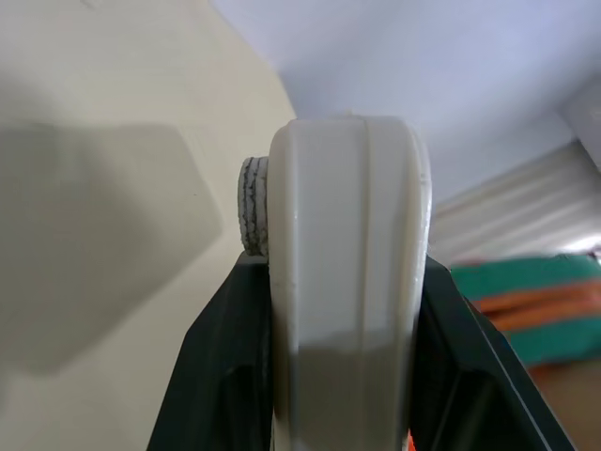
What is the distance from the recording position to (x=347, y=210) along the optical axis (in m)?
0.064

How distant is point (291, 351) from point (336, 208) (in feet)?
0.088

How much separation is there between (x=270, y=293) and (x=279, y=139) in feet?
0.095

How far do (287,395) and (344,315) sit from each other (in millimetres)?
19

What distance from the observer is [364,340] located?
0.065 m

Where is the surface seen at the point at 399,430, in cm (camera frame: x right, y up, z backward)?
(1.8, -3.8, -6.8)

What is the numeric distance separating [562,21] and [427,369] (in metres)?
1.133

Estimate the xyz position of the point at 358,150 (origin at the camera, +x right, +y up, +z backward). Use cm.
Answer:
(1.0, 1.3, -6.5)

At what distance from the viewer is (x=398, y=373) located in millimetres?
65

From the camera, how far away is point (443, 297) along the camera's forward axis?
0.223 feet

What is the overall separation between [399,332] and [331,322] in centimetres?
1.2

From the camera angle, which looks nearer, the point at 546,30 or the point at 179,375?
the point at 179,375

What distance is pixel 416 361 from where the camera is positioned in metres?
0.066

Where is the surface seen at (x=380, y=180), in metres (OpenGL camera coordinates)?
(0.014, 0.008, -0.064)

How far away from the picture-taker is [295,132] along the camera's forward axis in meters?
0.068

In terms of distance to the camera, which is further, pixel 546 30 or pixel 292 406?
pixel 546 30

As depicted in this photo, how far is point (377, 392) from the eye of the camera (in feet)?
0.217

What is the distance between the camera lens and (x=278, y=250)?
0.065 meters

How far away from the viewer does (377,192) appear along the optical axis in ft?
0.210
